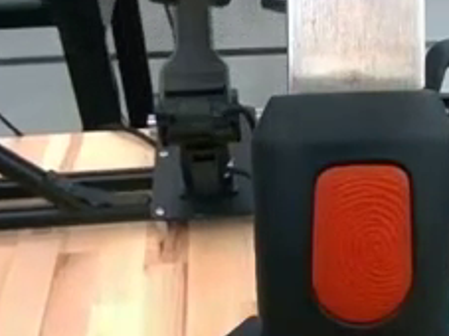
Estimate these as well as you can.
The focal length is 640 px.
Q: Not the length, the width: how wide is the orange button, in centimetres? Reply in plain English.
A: Approximately 1.2 cm.
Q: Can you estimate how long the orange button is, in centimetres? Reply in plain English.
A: Approximately 2.0 cm.
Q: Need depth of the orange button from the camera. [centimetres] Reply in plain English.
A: It's 8.0 cm away.
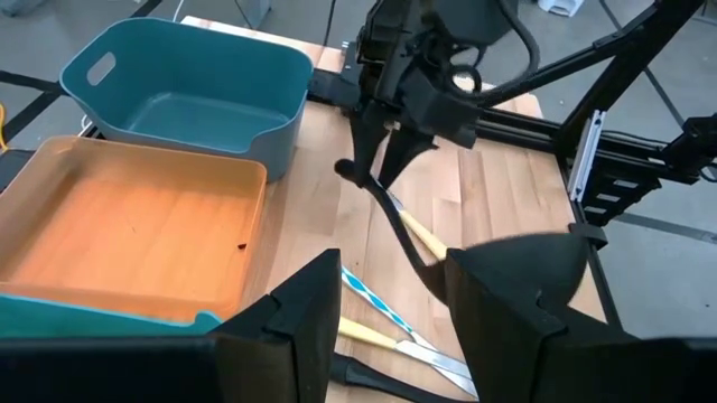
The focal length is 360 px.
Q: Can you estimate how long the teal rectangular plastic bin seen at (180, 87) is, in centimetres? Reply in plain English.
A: Approximately 28.2 cm.
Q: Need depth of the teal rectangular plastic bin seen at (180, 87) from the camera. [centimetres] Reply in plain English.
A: It's 57.5 cm away.
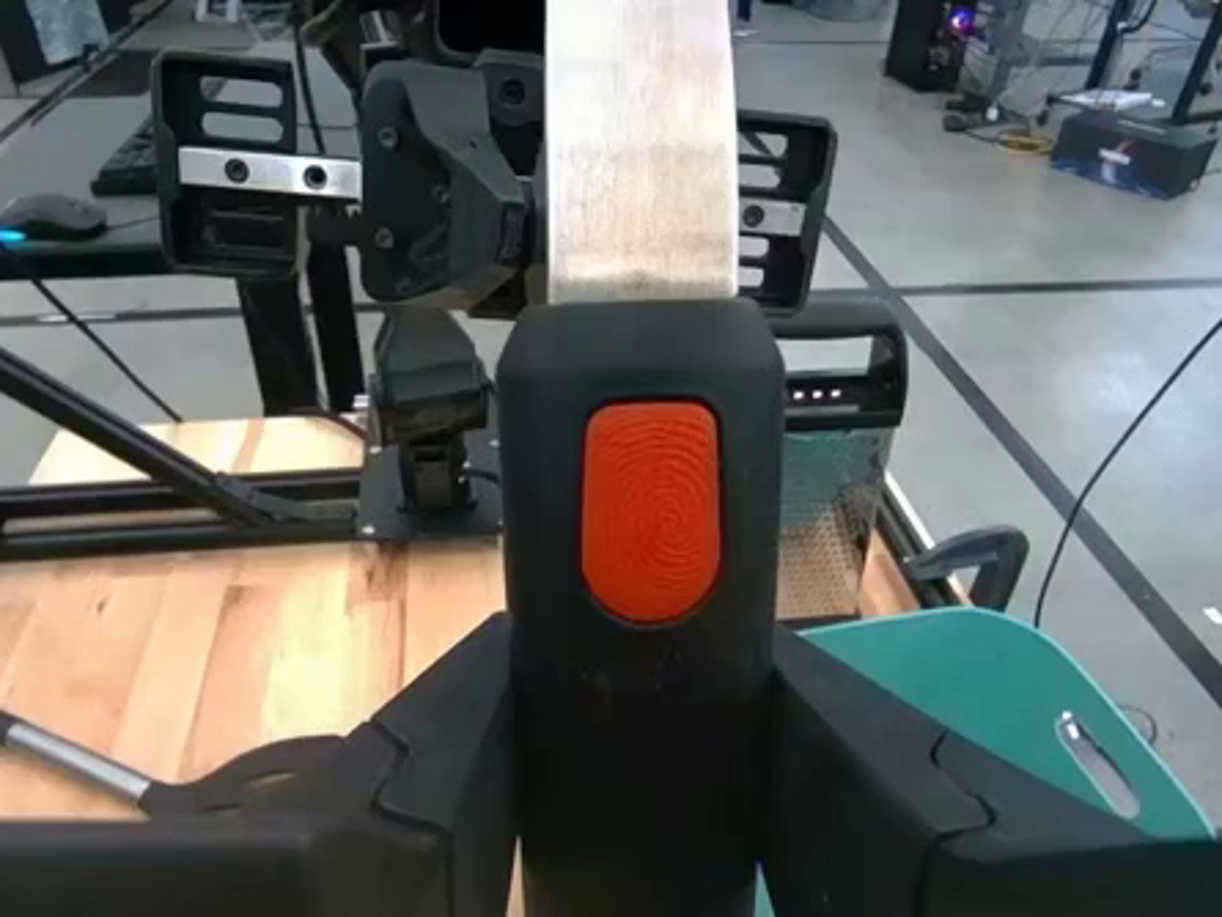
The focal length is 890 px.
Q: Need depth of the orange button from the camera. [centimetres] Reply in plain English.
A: It's 8.0 cm away.
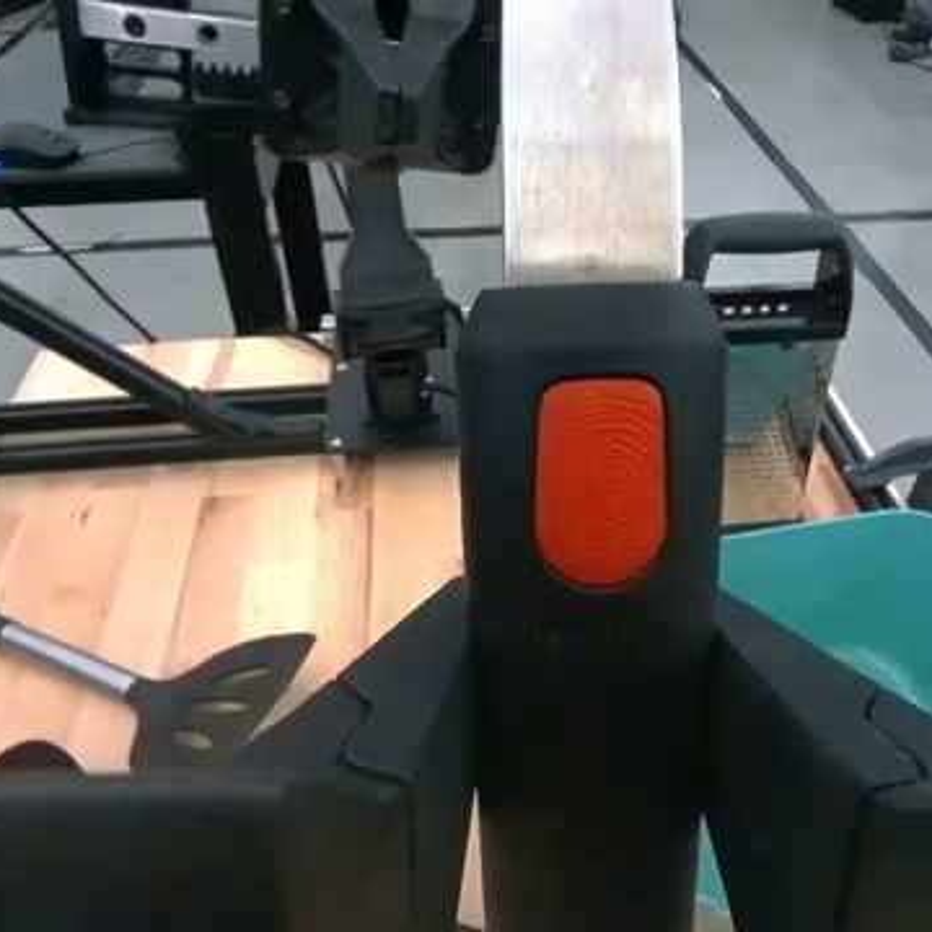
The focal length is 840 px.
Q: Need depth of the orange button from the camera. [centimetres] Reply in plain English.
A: It's 8.0 cm away.
